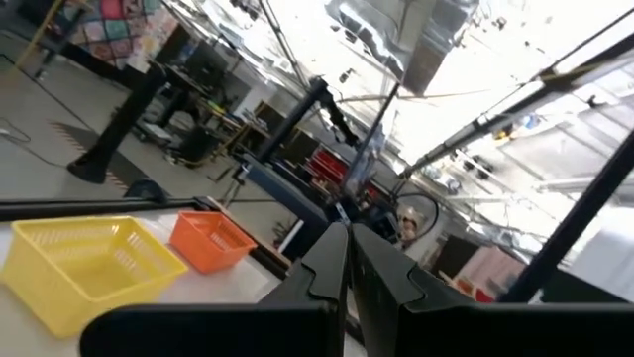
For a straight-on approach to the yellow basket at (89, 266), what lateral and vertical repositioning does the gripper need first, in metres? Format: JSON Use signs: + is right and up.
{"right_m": -0.288, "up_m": -0.170}

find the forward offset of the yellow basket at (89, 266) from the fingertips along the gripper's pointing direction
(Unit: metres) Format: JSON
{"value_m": 0.227}

